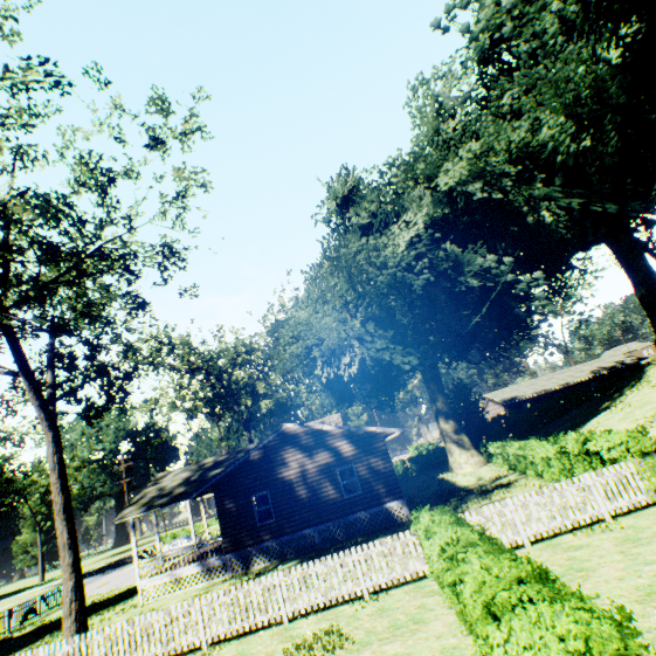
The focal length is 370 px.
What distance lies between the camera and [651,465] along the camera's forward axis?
1143cm

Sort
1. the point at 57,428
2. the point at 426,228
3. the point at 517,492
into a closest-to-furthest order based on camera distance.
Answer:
the point at 57,428 → the point at 517,492 → the point at 426,228

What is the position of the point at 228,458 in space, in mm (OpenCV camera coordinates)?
(-6750, 8878, 25127)

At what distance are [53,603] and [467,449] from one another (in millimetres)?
35481

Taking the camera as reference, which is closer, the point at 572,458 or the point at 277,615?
the point at 277,615

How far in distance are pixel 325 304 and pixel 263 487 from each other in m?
15.8

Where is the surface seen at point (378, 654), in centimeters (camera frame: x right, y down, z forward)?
(106, 690, 787)

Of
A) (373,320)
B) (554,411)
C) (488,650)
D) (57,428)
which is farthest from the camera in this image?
(554,411)

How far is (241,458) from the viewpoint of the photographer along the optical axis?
69.2 feet

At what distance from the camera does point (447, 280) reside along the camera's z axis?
22940 millimetres

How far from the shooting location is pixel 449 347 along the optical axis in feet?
84.0

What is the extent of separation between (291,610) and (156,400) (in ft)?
120

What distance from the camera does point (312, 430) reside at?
71.5 ft

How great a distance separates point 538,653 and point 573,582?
247 inches

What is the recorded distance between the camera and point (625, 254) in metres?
28.2

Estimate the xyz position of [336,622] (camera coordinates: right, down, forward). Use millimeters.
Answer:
(216, 7968, 10036)

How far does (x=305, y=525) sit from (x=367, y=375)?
1354 centimetres

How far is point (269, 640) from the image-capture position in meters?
10.2

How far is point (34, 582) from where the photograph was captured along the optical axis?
60925mm

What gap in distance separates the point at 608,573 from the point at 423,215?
18893 mm

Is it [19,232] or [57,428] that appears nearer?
[19,232]

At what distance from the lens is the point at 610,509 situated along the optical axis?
11.3 m
